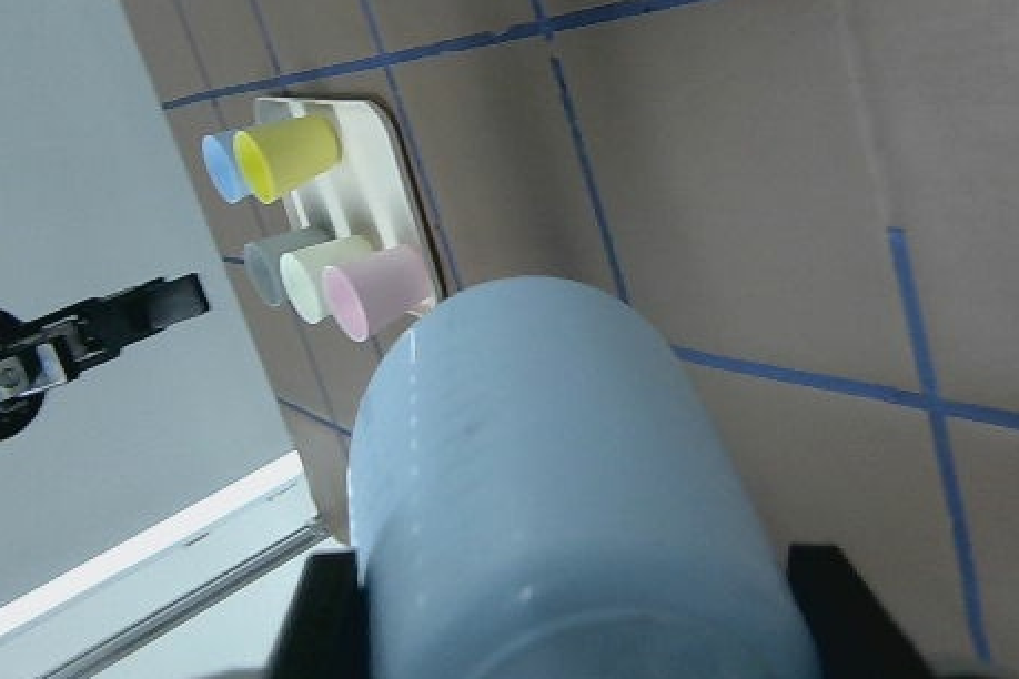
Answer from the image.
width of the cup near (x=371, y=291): 6.2 cm.
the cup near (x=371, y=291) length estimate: 10.4 cm.
